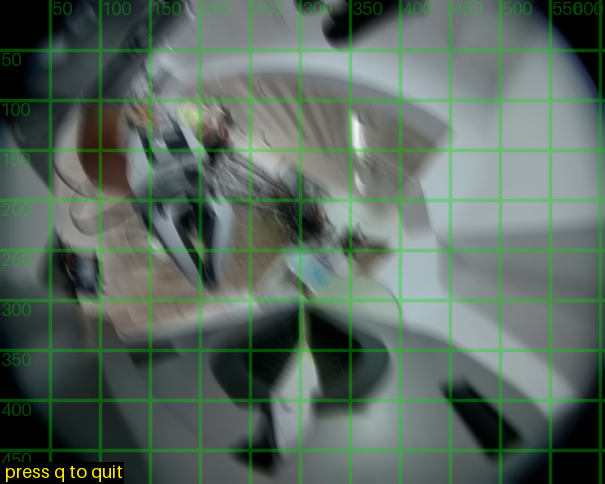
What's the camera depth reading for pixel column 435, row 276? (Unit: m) 0.44m
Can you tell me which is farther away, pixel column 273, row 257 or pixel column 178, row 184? Pixel column 273, row 257
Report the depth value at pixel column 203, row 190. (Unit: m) 0.15m
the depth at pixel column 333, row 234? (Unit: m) 1.70m
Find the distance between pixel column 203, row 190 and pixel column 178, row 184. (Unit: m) 0.03m
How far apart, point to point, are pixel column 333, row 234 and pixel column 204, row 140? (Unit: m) 1.96m
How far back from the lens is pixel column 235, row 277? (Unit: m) 1.55m
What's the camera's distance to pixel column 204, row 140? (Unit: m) 1.31m
